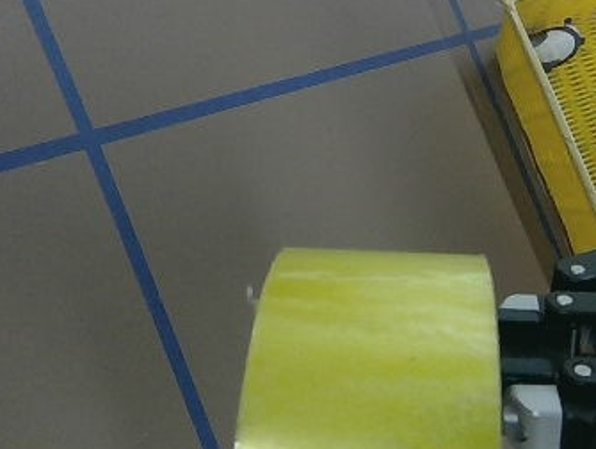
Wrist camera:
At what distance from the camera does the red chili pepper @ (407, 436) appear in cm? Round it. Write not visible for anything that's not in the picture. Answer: not visible
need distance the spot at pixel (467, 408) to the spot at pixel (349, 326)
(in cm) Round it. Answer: roughly 3 centimeters
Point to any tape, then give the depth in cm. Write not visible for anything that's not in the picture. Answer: (367, 421), 17 centimeters
